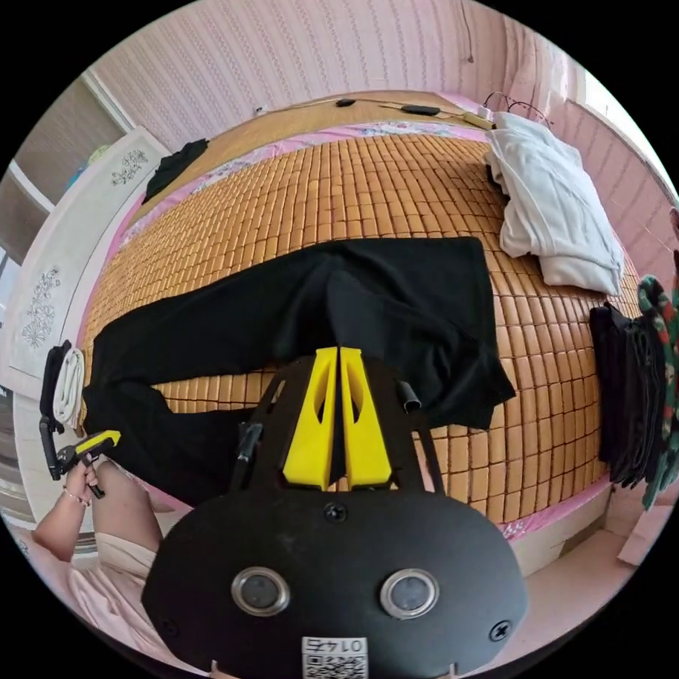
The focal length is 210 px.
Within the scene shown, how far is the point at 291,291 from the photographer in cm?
27.0

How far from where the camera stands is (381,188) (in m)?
0.32

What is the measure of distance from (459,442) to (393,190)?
39.7 centimetres

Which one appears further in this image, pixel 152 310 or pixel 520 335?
pixel 152 310

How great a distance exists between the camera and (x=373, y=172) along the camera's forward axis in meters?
0.34

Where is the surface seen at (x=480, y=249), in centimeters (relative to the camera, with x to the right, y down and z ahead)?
(19.5, -12.6, 23.6)

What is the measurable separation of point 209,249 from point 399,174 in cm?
41.5

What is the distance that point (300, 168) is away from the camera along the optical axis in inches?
15.83

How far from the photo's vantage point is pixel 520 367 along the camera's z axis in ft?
0.61

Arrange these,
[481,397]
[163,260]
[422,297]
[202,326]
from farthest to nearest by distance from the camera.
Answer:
[163,260]
[202,326]
[422,297]
[481,397]

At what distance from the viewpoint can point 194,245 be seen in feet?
1.28

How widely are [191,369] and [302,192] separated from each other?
379mm

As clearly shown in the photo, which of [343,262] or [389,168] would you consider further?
[389,168]

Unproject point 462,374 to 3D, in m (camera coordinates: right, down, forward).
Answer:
(0.125, 0.034, 0.188)

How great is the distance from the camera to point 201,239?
15.48 inches

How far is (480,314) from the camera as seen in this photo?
21.2 centimetres

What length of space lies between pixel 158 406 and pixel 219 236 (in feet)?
1.16

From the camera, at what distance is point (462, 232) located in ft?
0.84

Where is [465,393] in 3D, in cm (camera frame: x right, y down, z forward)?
(12.8, 5.3, 18.5)

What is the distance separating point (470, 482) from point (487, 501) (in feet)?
0.12

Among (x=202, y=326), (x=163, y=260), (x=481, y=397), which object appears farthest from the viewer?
(x=163, y=260)

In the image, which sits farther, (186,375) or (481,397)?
(186,375)

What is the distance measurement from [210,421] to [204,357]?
0.317 ft
